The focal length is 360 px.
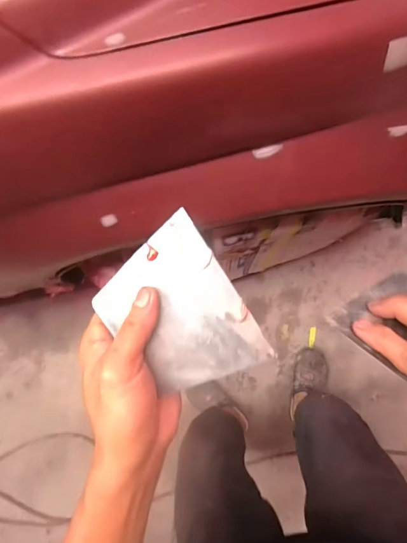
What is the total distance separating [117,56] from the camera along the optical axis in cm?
37.6

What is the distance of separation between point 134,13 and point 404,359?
1.210 feet

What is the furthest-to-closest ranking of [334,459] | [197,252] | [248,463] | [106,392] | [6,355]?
[6,355], [248,463], [334,459], [197,252], [106,392]

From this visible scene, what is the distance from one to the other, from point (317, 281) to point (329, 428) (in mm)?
660

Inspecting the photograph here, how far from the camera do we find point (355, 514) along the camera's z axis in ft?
1.80

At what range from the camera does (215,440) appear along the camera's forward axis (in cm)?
70.6

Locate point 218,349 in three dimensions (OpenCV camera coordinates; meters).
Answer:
(0.012, 0.060, 0.277)

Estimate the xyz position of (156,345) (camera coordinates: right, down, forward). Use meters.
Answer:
(-0.037, 0.058, 0.280)

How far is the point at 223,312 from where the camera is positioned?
0.904 feet

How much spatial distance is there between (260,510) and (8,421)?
1.08m

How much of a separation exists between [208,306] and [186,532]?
0.50 meters

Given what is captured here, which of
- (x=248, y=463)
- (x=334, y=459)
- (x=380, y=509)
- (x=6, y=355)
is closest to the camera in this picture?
(x=380, y=509)

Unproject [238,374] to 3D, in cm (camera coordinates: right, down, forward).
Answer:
(12.2, 36.0, 125.1)

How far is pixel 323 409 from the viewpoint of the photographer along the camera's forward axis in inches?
29.71

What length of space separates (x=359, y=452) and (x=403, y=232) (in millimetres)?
861

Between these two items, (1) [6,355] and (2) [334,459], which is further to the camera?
(1) [6,355]

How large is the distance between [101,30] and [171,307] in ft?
0.85

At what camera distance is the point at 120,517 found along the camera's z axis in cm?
26.3

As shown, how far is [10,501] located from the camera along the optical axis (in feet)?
4.39

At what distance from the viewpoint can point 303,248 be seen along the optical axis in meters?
1.01

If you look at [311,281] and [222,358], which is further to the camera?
[311,281]

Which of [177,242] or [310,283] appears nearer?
[177,242]

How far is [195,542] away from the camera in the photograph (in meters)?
0.56
